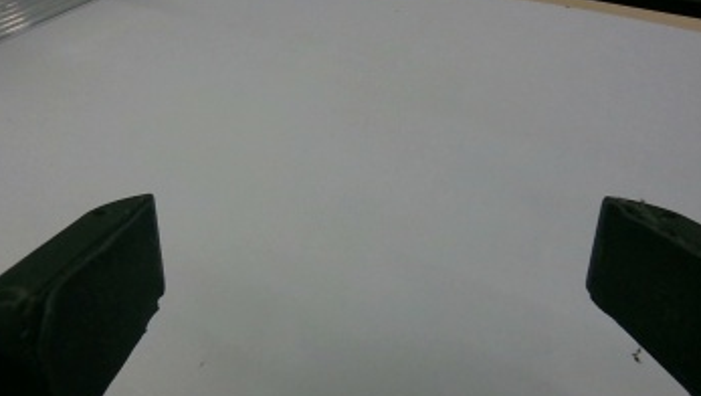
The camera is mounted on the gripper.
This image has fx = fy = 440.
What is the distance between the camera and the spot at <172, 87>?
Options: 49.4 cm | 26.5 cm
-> 26.5 cm
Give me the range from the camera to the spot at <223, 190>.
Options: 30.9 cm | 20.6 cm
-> 20.6 cm
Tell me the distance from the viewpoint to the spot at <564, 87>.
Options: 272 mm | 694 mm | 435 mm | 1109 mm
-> 272 mm
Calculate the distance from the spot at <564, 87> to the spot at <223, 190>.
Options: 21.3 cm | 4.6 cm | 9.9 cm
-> 21.3 cm
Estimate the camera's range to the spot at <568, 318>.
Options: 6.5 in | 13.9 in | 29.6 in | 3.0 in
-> 6.5 in
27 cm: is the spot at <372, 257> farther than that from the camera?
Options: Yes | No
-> No
